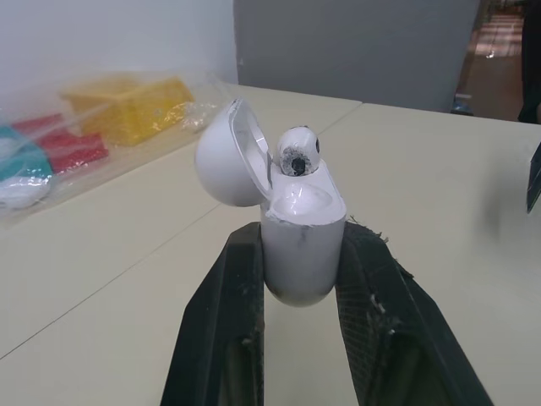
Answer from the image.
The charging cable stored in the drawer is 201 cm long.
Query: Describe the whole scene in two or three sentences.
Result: Two dark gripper fingers hold an open white earbud case above a pale tabletop. A clear plastic bag with yellow, red and teal items lies on the left. A grey panel stands behind the table.
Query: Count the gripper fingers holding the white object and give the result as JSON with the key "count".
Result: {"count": 2}
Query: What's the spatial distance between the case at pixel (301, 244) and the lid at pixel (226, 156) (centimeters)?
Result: 2.5 centimeters.
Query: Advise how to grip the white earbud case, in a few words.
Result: Gently, by its lower body.
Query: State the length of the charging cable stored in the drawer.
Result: The charging cable is 201 cm long.
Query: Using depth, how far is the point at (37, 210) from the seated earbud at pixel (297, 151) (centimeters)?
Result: 39.8 centimeters.
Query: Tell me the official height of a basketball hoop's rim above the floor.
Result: A regulation basketball rim is 10 feet (about 3.05 metres) above the floor.
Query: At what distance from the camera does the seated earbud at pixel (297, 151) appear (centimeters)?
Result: 7.9 centimeters.
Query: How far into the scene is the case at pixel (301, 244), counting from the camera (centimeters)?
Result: 7.2 centimeters.
